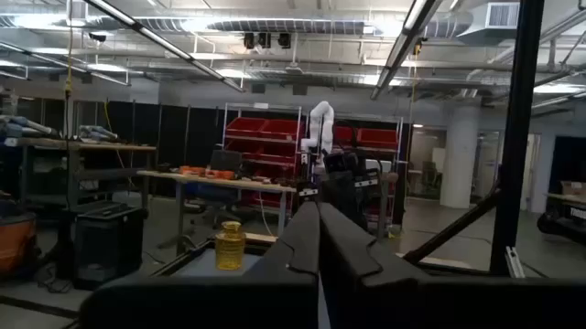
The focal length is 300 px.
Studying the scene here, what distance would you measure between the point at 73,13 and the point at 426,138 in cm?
540.3

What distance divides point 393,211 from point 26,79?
19.251 ft

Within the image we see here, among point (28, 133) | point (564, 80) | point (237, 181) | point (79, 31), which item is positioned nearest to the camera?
point (237, 181)

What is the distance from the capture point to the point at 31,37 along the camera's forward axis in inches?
170.15

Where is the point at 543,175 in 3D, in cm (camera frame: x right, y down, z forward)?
(418.3, 13.1, 493.4)

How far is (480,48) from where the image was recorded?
4380 mm

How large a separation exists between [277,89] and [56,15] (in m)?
3.123

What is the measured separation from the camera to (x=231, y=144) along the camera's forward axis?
422.7cm

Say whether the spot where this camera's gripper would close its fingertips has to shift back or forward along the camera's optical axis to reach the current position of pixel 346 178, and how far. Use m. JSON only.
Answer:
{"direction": "forward", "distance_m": 0.476}

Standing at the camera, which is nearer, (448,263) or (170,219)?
(448,263)

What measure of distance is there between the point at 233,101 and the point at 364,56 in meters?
2.180

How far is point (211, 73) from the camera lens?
4.688m

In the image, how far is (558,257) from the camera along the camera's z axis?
375.5 centimetres

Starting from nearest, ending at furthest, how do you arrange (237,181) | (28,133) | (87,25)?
(237,181), (28,133), (87,25)

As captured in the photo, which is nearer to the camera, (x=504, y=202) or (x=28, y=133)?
(x=504, y=202)

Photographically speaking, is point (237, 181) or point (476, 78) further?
point (476, 78)

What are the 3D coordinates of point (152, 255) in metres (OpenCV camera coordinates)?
(-1.376, 0.854, 2.847)

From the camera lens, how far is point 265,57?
14.567 ft

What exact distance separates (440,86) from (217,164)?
12.658 feet

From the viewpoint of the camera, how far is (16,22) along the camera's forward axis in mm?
3855

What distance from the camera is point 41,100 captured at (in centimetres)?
427.5

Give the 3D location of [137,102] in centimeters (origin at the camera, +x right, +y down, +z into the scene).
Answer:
(-241.2, -99.1, 452.5)

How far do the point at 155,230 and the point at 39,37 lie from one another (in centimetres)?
349.2

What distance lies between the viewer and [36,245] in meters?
2.333

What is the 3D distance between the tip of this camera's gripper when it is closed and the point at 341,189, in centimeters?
47.2

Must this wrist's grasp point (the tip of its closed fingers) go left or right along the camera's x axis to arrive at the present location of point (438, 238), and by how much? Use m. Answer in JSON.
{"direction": "right", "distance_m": 0.336}

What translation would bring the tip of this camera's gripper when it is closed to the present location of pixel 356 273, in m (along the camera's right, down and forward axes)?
(0.003, 0.003, -0.048)
